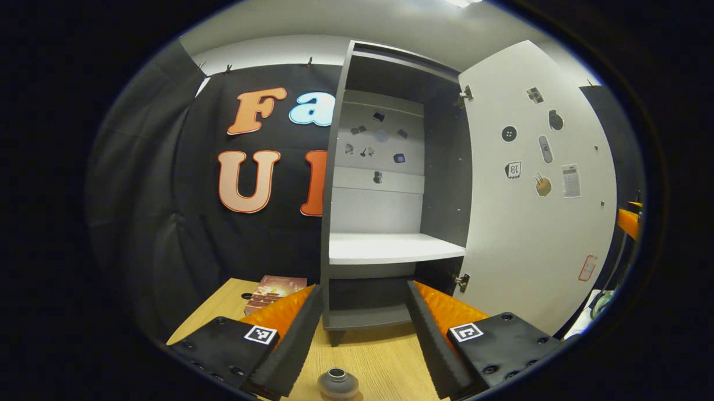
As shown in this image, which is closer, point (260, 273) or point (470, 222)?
point (470, 222)

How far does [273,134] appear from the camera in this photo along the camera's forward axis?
725mm

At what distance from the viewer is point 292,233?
0.732m

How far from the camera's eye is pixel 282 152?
73.2cm

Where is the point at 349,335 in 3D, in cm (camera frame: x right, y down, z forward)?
(-2.6, 46.7, 42.6)

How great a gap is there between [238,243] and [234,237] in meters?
0.036

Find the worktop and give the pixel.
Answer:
(380, 362)

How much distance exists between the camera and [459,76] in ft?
1.321

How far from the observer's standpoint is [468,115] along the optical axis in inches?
15.92

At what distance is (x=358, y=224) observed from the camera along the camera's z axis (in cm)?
63.6

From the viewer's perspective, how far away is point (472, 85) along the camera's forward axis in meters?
0.356

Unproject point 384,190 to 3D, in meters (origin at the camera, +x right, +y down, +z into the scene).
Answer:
(0.097, -0.040, 0.651)

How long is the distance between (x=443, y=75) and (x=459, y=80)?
0.056m

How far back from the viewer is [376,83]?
548 millimetres

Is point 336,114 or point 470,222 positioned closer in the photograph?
point 336,114

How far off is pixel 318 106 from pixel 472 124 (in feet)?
2.224

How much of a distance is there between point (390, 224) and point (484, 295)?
0.423 metres

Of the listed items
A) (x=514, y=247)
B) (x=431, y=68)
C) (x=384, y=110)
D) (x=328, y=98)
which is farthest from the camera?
(x=328, y=98)
